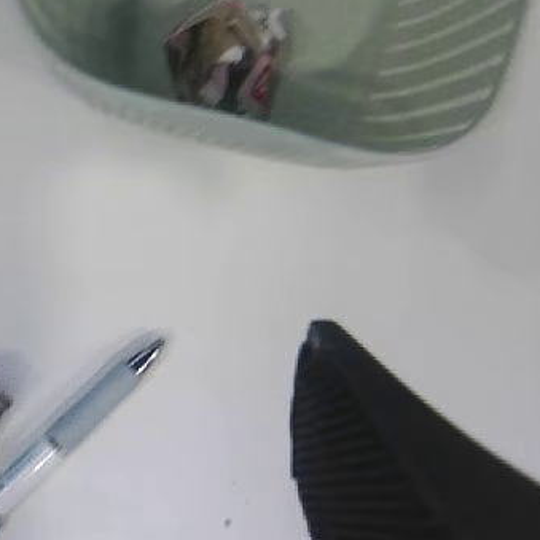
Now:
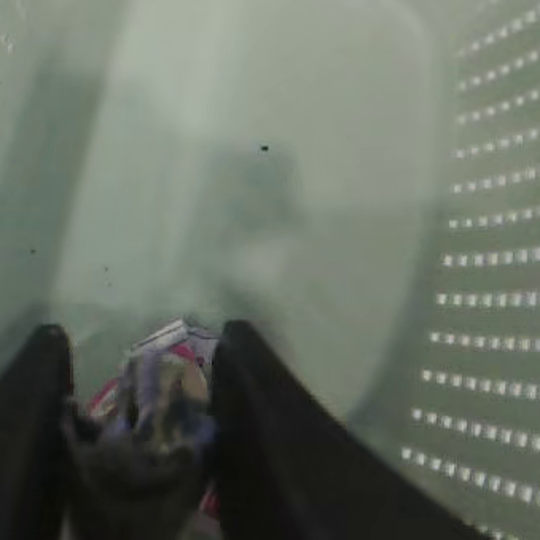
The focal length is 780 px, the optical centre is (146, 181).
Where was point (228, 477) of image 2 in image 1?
on the gripper
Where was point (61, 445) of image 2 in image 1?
on the gripper
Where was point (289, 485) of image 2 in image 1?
on the gripper
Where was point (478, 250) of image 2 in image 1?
out of view
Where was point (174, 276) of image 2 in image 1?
out of view
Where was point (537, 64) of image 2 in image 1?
out of view
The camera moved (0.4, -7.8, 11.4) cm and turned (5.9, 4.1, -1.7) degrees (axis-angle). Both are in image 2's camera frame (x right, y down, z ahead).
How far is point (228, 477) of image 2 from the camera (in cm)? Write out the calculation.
Match in image 1: it moves with the camera, so can't triangulate
Estimated depth ≈ 10.5 cm
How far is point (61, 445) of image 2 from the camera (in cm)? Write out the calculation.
Match in image 1: it moves with the camera, so can't triangulate
Estimated depth ≈ 10.1 cm
